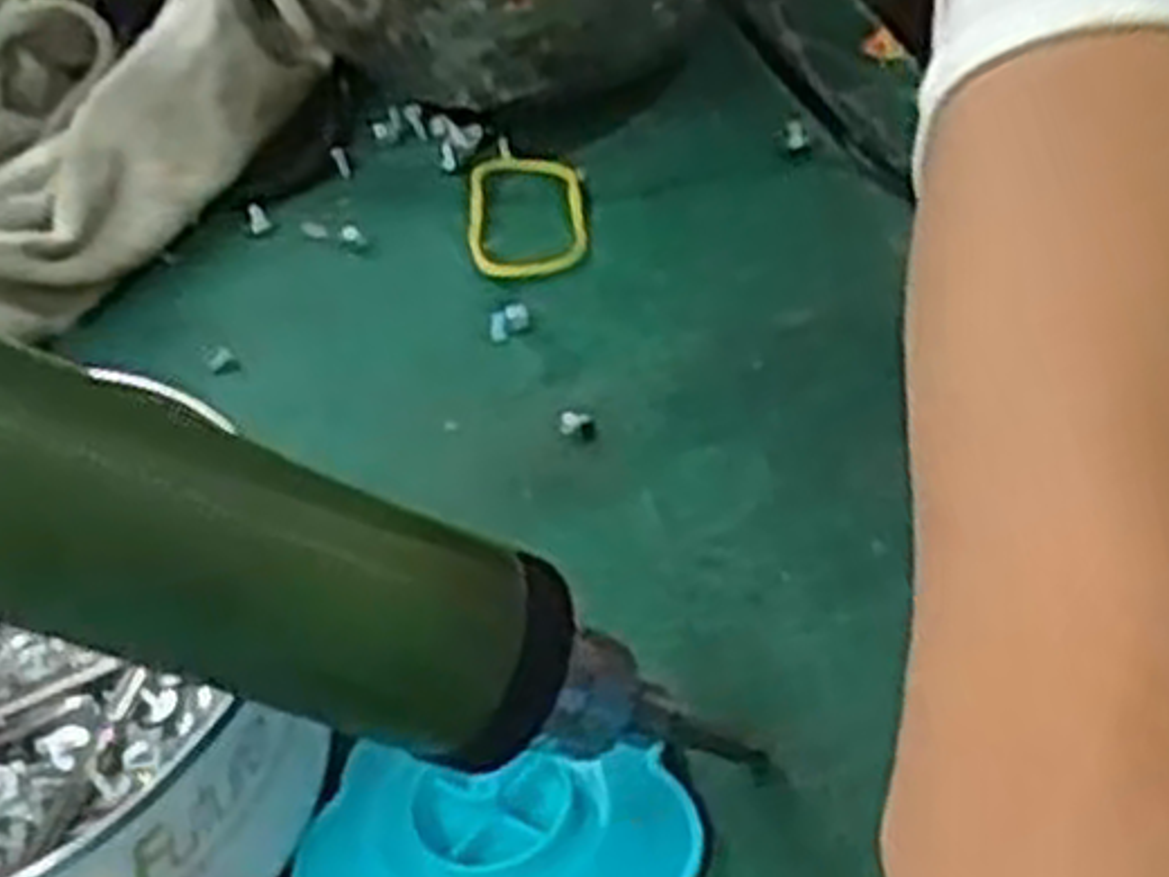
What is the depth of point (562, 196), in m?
0.510
